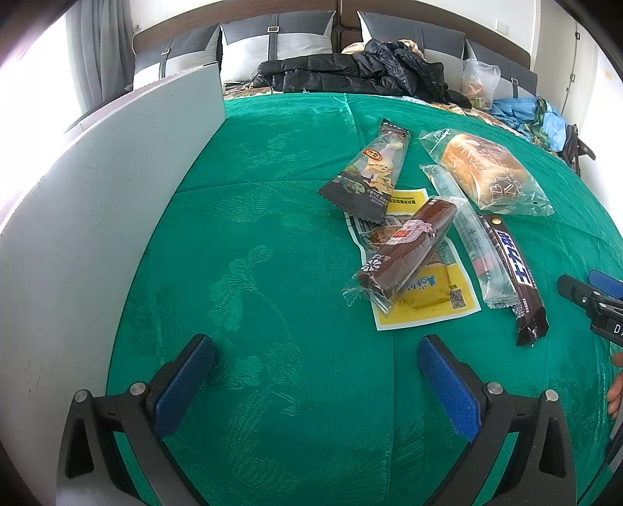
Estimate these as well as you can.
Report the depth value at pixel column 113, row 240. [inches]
Looks like 4.4in.
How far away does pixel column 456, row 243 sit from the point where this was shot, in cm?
14.7cm.
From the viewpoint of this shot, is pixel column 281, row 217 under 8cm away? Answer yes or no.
No.
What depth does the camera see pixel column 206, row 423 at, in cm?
8.7cm or so.
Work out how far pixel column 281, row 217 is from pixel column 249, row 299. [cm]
Roughly 6.6cm.
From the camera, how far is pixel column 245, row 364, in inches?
I'd estimate 4.2in.
